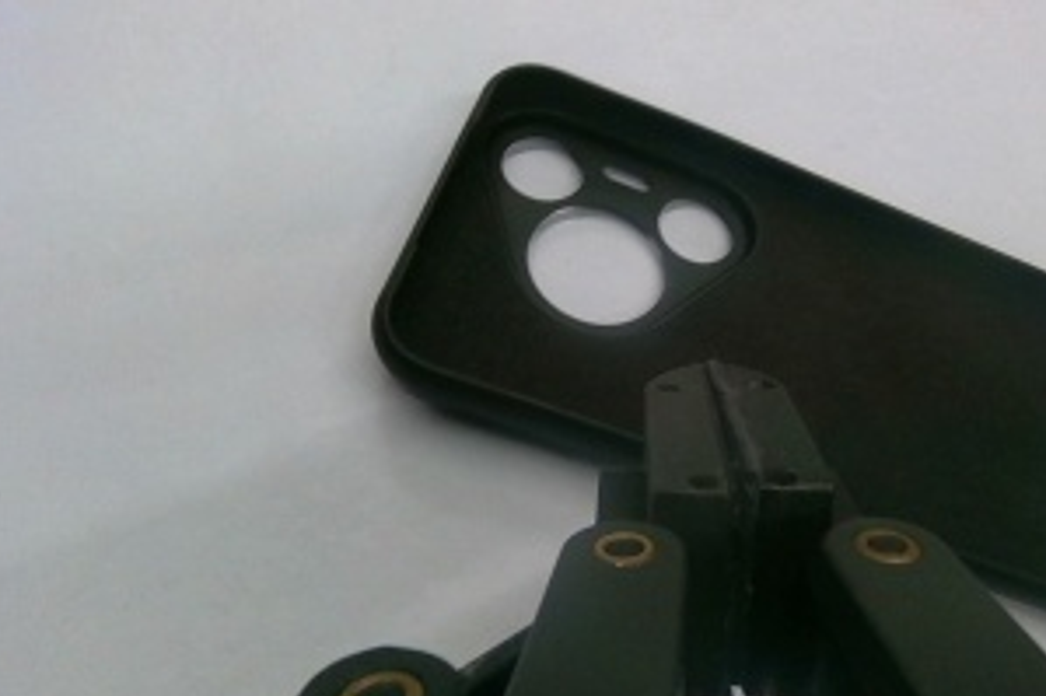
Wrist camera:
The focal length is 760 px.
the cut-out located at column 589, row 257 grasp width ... 0.03 metres
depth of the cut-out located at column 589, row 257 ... 0.16 metres
